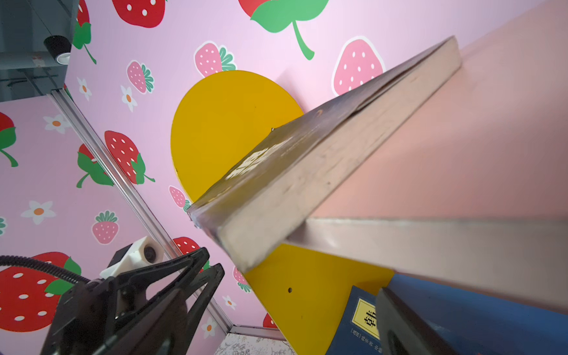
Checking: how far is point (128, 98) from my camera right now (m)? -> 0.573 m
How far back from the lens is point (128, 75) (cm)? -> 53.6 cm
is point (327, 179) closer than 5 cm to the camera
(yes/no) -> no
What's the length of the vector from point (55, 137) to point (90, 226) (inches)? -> 11.2 in
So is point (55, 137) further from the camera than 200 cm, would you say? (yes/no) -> no
